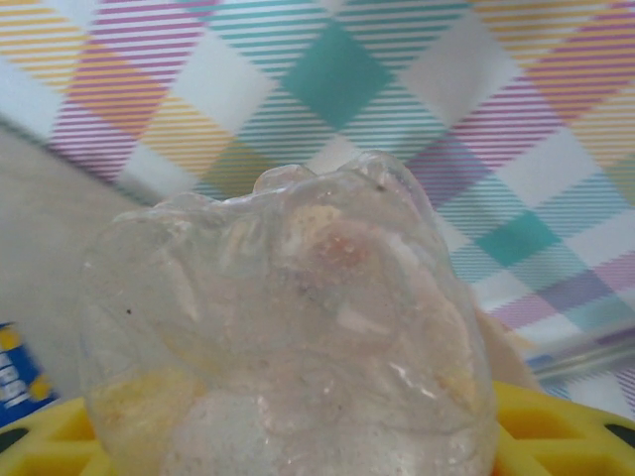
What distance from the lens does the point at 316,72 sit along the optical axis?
399 millimetres

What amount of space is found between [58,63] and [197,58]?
0.508ft

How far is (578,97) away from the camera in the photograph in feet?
1.300

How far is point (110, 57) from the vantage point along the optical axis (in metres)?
0.402

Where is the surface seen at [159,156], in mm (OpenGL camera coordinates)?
(-193, 105, -490)

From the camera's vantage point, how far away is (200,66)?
1.325 feet

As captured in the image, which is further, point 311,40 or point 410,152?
point 410,152

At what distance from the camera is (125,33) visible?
384mm

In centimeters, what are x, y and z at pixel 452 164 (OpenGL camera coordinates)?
(17.0, 9.1, -46.8)

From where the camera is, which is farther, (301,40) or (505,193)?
(505,193)

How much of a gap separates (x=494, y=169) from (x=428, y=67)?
0.520ft

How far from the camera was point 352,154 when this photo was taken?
468 millimetres

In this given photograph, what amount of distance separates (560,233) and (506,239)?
0.069 metres

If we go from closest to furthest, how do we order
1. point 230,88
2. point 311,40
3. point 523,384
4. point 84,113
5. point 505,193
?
point 523,384 < point 311,40 < point 230,88 < point 84,113 < point 505,193

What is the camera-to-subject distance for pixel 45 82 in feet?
1.405

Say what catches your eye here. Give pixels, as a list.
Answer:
- crushed clear plastic bottle [289,328]

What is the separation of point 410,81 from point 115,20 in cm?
29.8

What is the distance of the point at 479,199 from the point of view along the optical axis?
504mm
